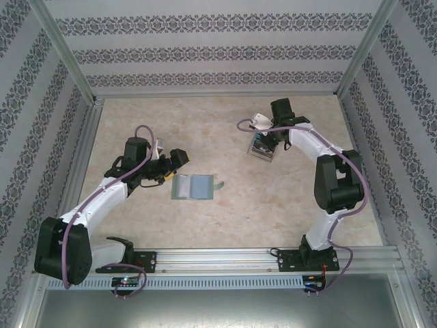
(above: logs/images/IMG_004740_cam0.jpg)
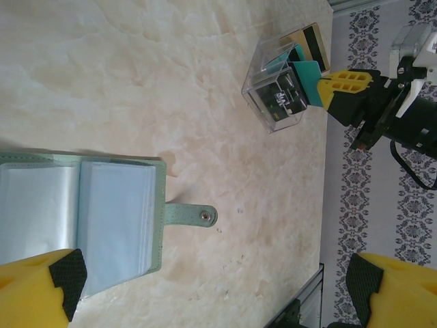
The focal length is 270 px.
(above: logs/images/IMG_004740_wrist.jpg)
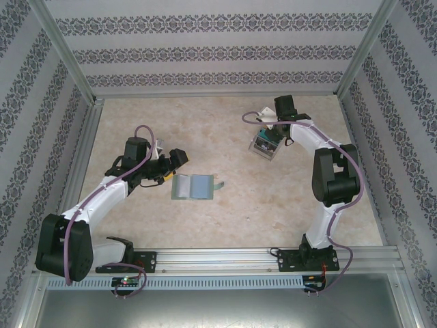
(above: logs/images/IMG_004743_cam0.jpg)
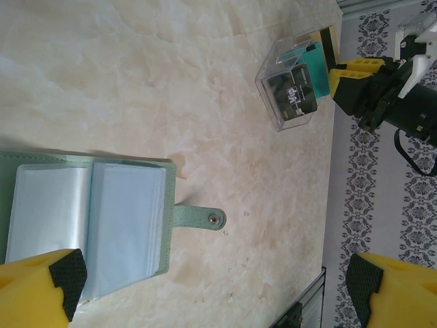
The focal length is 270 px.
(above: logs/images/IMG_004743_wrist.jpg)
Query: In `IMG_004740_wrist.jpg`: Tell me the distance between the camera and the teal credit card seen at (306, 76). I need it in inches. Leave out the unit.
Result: 14.5
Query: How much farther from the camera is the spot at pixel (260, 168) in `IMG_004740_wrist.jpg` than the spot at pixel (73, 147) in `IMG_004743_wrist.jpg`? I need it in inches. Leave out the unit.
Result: 9.4
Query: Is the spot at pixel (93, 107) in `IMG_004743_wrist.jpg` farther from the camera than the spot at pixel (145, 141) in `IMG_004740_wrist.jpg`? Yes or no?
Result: No.
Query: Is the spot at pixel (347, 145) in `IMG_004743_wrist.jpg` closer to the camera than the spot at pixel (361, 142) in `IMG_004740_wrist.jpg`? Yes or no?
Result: No.
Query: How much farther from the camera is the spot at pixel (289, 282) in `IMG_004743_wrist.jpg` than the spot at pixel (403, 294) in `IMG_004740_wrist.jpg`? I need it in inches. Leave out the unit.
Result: 18.3
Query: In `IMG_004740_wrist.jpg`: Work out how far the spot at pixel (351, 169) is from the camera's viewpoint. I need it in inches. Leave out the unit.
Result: 28.4
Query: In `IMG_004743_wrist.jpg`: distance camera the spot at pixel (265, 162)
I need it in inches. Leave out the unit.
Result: 16.3
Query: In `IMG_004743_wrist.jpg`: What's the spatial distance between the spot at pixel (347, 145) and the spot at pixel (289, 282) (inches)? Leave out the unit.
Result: 16.2
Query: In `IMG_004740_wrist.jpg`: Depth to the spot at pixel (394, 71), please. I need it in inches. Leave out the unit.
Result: 10.6
